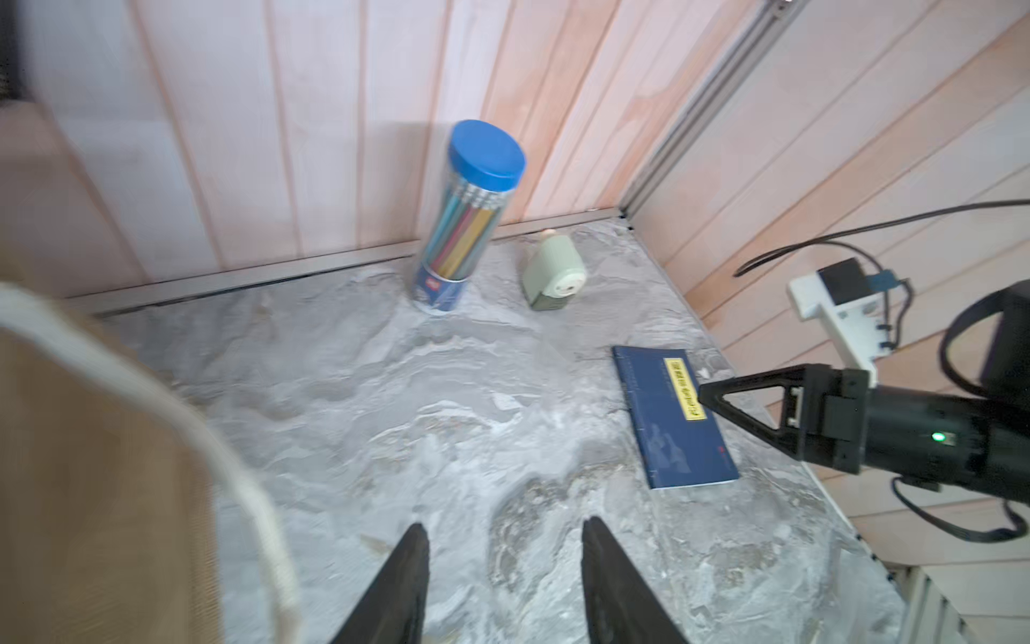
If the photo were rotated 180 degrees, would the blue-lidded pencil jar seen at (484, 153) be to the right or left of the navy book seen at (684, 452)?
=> right
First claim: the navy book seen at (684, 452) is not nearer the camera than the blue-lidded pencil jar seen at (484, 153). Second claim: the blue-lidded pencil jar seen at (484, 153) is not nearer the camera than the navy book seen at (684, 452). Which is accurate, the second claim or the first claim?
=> the first claim
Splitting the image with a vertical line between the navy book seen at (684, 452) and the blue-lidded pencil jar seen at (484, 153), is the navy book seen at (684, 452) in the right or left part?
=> right
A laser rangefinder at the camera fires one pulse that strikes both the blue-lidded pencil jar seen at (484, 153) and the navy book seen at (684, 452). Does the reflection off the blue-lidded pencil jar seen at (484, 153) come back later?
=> no
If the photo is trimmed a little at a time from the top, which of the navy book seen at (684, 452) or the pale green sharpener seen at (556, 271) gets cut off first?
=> the pale green sharpener
